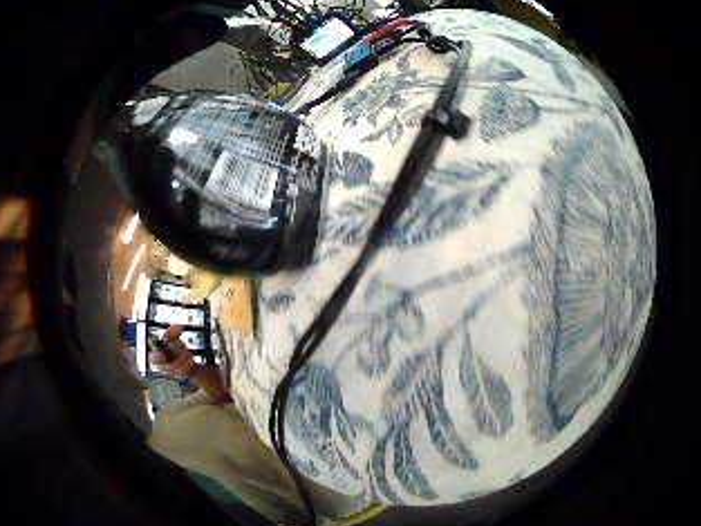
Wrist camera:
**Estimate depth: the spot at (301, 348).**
It's 9.5 centimeters away.

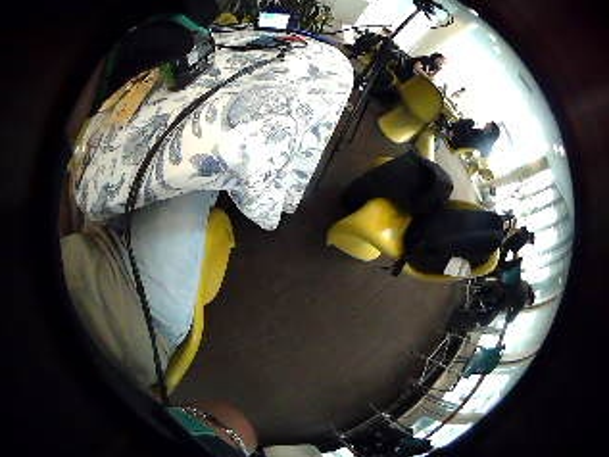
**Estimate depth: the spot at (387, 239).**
It's 43.7 centimeters away.

